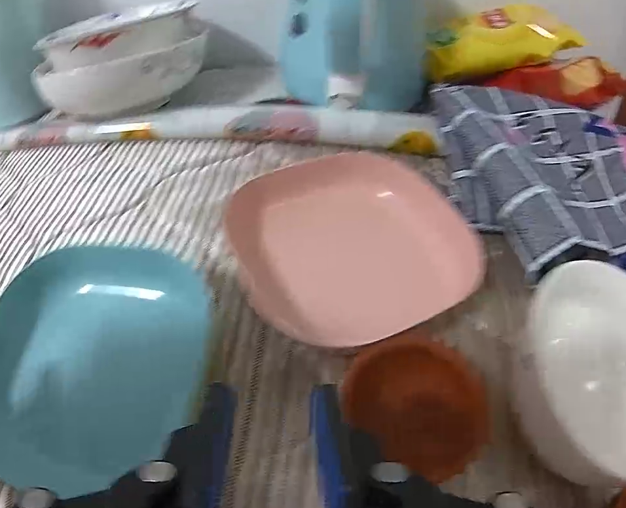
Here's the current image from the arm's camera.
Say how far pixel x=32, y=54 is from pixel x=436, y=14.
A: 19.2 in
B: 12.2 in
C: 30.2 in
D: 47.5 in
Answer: A
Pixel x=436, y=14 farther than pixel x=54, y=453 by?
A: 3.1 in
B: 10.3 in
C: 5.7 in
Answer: B
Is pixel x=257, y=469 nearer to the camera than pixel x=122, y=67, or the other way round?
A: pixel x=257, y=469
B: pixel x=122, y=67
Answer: A
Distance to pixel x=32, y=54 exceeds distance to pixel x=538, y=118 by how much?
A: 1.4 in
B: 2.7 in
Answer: B
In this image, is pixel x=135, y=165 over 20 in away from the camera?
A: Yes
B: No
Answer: B
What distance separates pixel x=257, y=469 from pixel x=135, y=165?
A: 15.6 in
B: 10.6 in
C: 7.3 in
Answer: B
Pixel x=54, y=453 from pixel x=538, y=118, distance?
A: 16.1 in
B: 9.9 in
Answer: A
